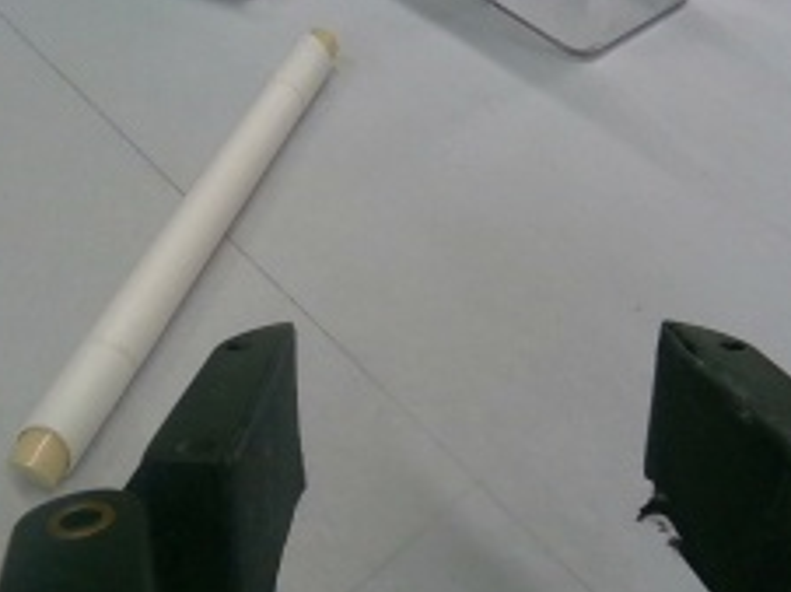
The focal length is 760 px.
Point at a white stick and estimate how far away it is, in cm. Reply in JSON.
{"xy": [71, 411], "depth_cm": 14.8}
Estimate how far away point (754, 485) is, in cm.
7.6
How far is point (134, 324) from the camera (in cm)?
16.1
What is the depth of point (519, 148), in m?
0.212
